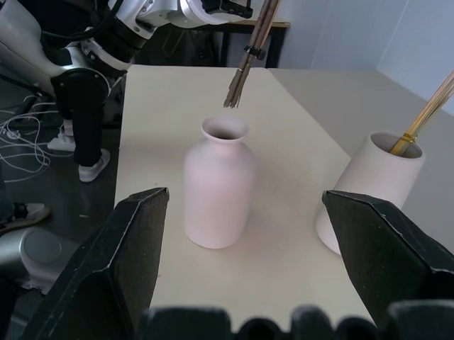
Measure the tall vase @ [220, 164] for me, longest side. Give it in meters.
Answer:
Looks like 0.144 m.
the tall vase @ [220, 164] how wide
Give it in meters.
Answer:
Somewhere near 0.071 m.
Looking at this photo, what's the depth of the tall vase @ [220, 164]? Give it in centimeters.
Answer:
It's 25.7 cm away.
